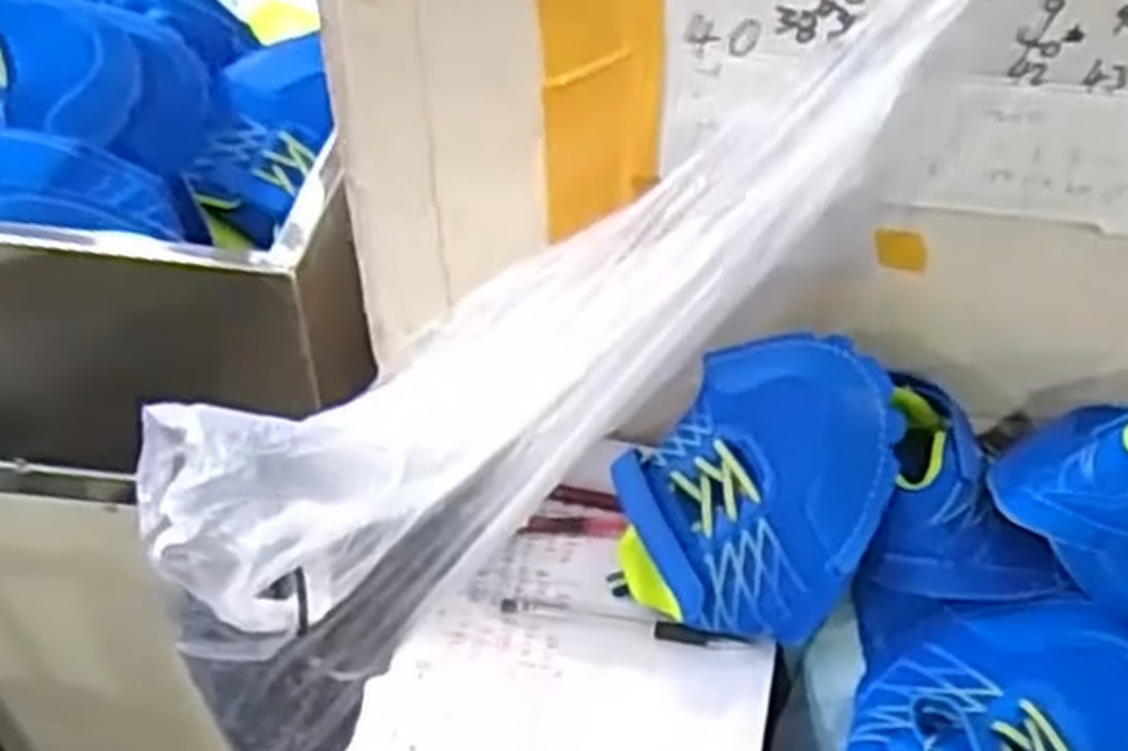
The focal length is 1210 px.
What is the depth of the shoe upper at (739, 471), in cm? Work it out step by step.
Opposite edges: (779, 335), (781, 646)
Actual span ≈ 16.3 cm
Span in the image = sqrt((781 - 779)^2 + (646 - 335)^2) = 311 px
Depth = focal length * actual span / span in the image = 1210 * 16.3 / 311 = 63.4 cm
